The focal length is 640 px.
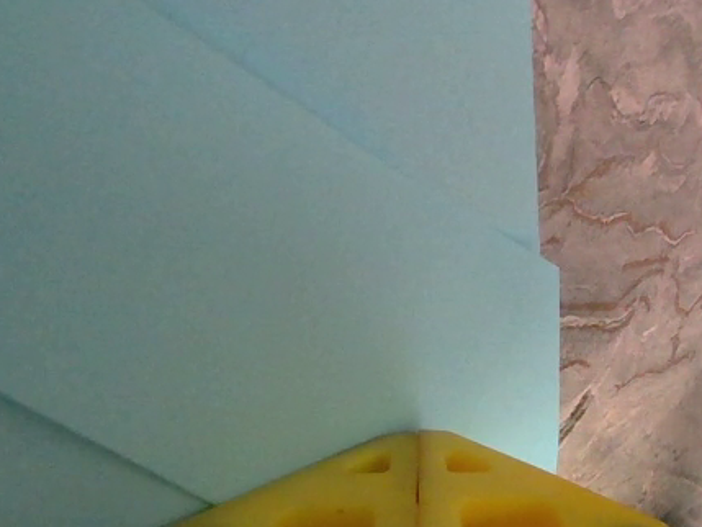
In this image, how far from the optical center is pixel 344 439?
83 mm

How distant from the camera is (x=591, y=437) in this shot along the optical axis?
0.14m

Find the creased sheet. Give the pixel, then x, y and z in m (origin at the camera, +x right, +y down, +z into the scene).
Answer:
(202, 161), at (-0.013, -0.009, 0.059)

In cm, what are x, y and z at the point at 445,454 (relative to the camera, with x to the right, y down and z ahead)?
(1.2, 2.4, 8.2)

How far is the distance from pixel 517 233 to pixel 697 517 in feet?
0.66

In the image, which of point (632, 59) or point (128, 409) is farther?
point (632, 59)

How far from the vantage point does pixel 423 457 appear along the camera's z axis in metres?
0.08

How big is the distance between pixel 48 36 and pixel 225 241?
0.02 meters

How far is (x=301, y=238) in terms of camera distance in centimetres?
6.9

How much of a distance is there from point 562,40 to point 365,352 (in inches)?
2.05

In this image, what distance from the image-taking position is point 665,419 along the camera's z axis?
0.564ft

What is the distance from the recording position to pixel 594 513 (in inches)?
2.61

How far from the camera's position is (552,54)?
0.288ft

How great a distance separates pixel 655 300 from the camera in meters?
0.14

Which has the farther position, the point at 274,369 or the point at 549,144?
the point at 549,144

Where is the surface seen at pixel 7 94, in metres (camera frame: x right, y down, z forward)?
(-0.025, -0.012, 0.047)
